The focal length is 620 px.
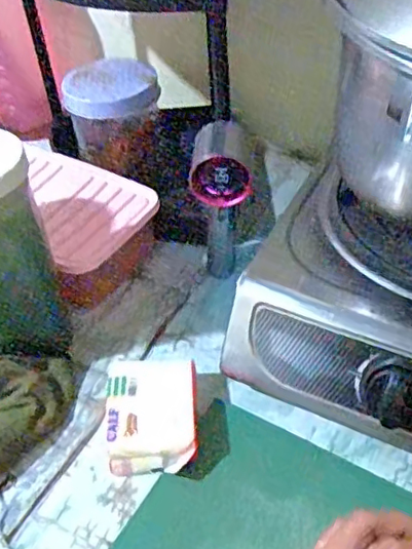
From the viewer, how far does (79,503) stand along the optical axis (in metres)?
0.480

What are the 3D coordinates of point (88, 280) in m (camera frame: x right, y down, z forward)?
(-0.113, 0.006, 0.594)

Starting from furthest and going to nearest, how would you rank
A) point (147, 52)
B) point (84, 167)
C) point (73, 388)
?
point (147, 52) > point (84, 167) > point (73, 388)

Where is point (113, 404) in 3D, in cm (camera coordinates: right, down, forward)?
(-7.6, 10.8, 50.7)

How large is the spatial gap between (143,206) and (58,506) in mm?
306

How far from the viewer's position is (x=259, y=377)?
1.680 feet

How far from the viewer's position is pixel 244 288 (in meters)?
0.510

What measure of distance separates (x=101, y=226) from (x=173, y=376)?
0.191m

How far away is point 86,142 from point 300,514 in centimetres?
47.2

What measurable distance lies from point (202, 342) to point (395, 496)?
0.718 ft

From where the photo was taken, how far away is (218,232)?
65.6cm

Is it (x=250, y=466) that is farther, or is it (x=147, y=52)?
(x=147, y=52)

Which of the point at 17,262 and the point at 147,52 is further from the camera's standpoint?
the point at 147,52

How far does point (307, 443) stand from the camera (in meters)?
0.504

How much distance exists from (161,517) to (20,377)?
177mm

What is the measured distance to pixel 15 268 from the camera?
0.517 m

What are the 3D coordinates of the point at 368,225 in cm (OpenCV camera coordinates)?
(13.4, -4.1, 51.4)

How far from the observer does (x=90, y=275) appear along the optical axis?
59.4 centimetres

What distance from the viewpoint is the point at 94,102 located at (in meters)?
0.697

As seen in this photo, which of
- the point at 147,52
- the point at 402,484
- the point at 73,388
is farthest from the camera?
the point at 147,52

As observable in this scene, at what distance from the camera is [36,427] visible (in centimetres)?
52.0

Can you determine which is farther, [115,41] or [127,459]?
[115,41]

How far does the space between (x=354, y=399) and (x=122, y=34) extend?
61.7cm
